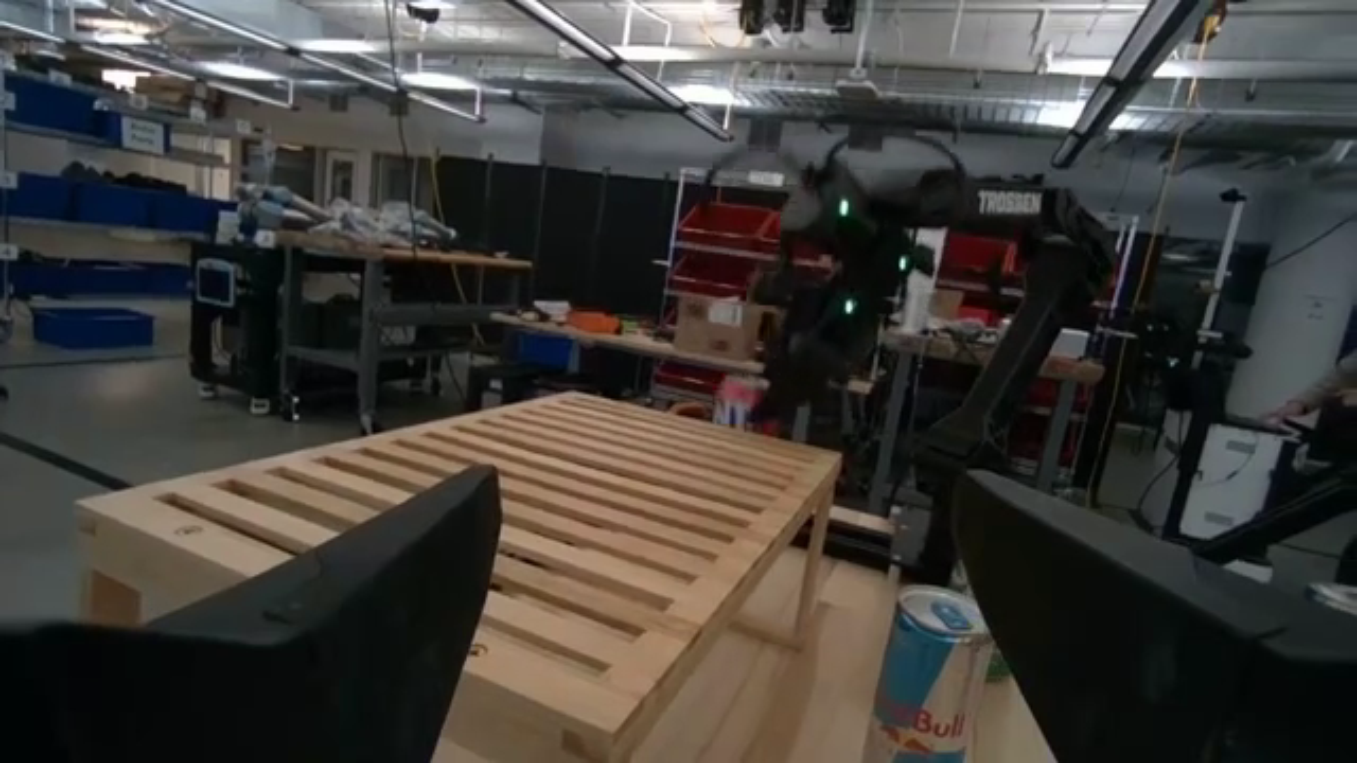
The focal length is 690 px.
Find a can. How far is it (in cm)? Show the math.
Pixel: (929, 687)
Edges: (883, 670), (980, 693)
Span in the image = sqrt((980 - 883)^2 + (693 - 670)^2) = 100 px
Physical span: about 5.1 cm
Distance from the camera = focal length * physical span / span in the image = 690 * 5.1 / 100 = 35.2 cm
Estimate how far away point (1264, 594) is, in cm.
6.7
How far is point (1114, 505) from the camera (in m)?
3.649
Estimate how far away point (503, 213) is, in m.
4.480
